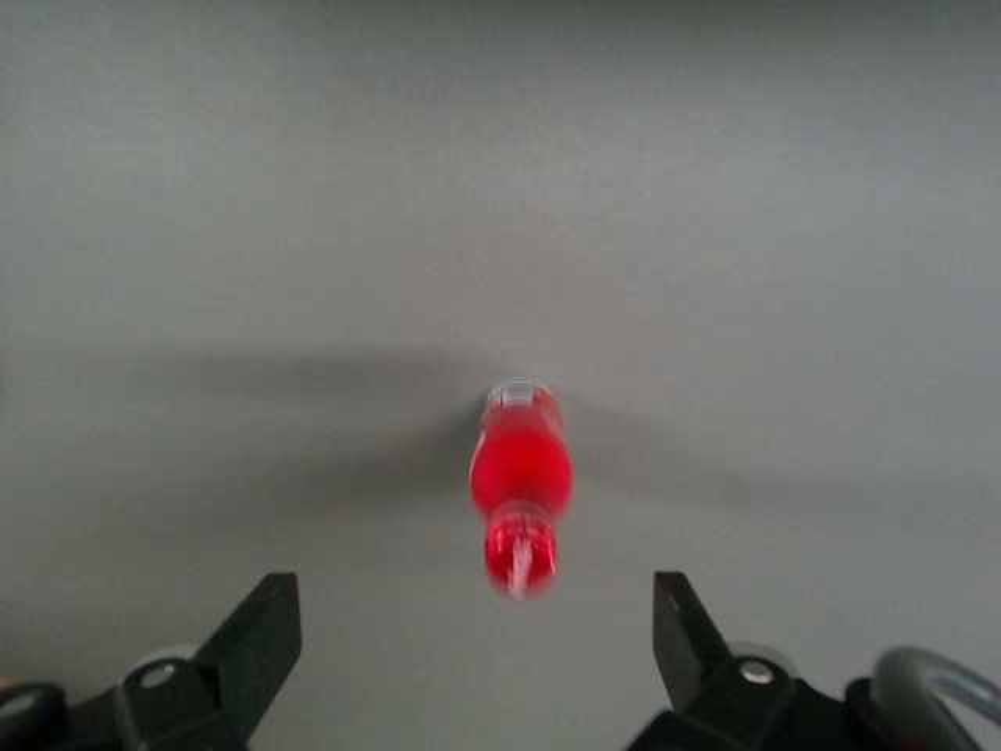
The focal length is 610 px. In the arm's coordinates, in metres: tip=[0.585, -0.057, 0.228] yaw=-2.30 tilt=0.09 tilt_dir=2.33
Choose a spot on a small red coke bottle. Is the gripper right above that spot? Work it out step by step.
Small red coke bottle: pixel (523, 470)
Going straight down, the gripper lands at: (495, 383)
Offset right in the image ≈ 0.015 m
Offset up in the image ≈ -0.009 m
Image right, in the arm's axes = (cos(yaw), sin(yaw)) = (cos(-2.30), sin(-2.30)) = (-0.666, -0.746)
Image up, in the arm's axes = (-sin(yaw), cos(yaw)) = (0.746, -0.666)
Move = offset right × image right + offset up × image up = 0.015 × (-0.666, -0.746) + (-0.009) × (0.746, -0.666) = (-0.017, -0.005) m
New position = tip + move = (0.585, -0.057) + (-0.017, -0.005) = (0.568, -0.062) m
Distance to move = √((-0.017)² + (-0.005)²) = 0.018 m
Lined up (within 0.02 m)? 0.018 < 0.02, so yes
